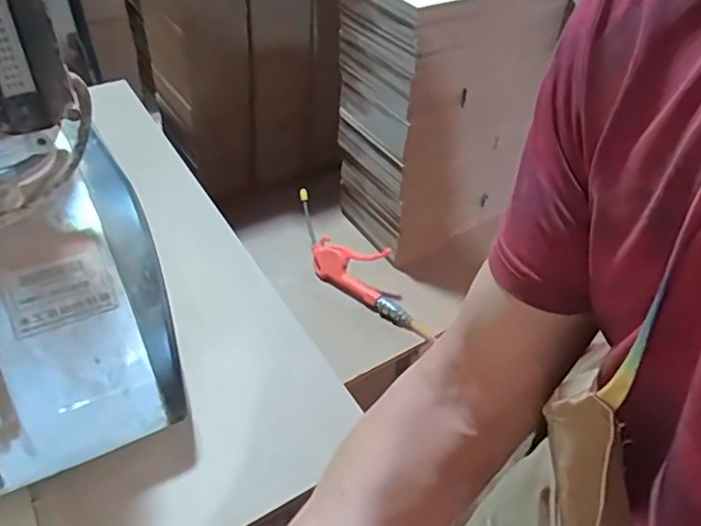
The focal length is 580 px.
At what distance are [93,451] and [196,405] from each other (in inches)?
3.87

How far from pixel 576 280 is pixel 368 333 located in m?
0.542

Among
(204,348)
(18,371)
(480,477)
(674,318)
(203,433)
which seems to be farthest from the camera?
(204,348)

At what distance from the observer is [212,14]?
2.672 ft

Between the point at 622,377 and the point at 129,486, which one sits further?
the point at 129,486

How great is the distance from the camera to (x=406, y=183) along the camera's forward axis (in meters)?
0.827

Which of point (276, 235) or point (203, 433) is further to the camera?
point (276, 235)

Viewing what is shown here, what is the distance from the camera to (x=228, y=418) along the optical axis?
564mm

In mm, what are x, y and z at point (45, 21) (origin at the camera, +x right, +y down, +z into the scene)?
(-205, -162, 387)

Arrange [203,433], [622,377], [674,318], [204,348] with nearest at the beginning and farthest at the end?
1. [674,318]
2. [622,377]
3. [203,433]
4. [204,348]

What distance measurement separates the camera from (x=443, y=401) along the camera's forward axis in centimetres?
39.4

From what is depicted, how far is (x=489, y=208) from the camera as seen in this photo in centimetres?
100.9

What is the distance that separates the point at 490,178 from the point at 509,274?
678mm

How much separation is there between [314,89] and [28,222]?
581 mm

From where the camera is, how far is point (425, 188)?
86.8 cm

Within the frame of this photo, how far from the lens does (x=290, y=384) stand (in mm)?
608

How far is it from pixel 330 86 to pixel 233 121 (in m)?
0.189

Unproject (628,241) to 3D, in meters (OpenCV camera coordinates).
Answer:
(0.118, -0.009, 0.244)

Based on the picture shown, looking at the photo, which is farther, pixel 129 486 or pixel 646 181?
pixel 129 486

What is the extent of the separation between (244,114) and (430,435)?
79.5cm

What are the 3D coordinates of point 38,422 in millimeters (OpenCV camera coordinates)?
(-247, 126, 454)

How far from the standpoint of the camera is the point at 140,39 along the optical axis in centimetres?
249.9

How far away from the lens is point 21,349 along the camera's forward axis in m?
0.450
